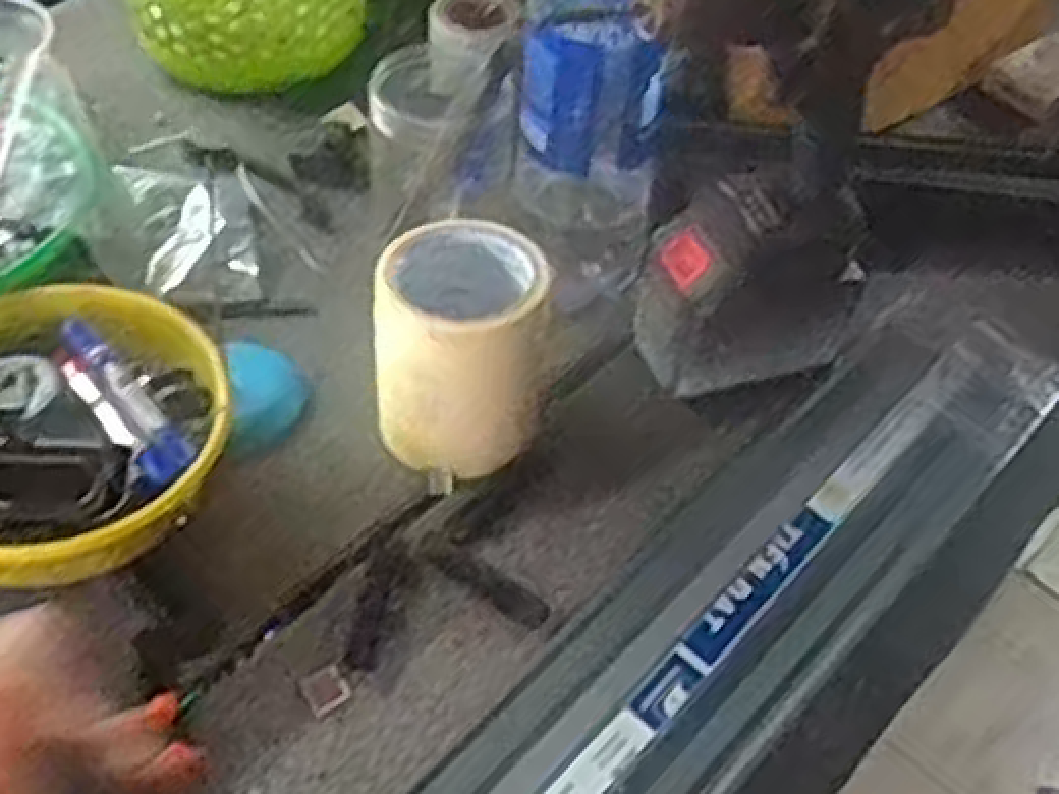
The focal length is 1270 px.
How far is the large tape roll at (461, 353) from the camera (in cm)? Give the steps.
Edge pixels: (465, 218), (448, 490)
Real span: about 15.7 cm
Span in pixels = sqrt((465 - 448)^2 + (490 - 218)^2) = 273 px
Distance = focal length * real span / span in pixels = 1270 * 15.7 / 273 = 73.0 cm
